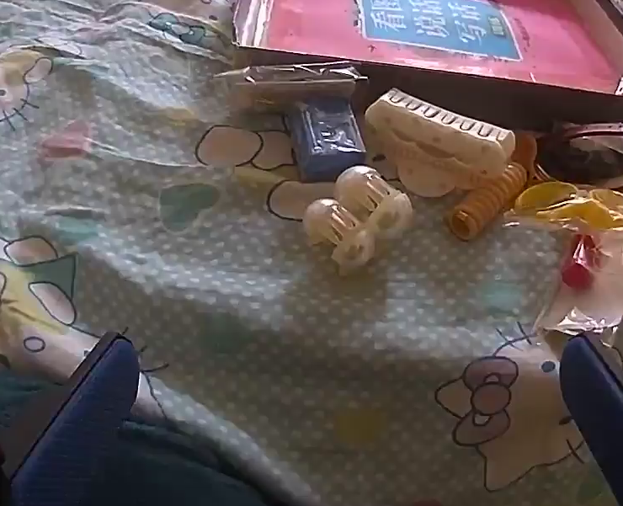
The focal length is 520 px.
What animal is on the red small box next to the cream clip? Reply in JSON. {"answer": null, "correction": "The small box next to the cream clip is blue, not red, and no animal can be made out on it."}
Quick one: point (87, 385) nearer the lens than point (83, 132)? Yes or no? yes
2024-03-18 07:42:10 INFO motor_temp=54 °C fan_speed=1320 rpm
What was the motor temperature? 54 °C
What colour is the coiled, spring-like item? The coiled item is orange.
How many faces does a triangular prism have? Five faces
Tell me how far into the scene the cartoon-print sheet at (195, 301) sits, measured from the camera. The depth is 21.7 cm.
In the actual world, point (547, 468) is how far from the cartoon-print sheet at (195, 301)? They're about 18.0 cm apart.
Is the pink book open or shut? Shut
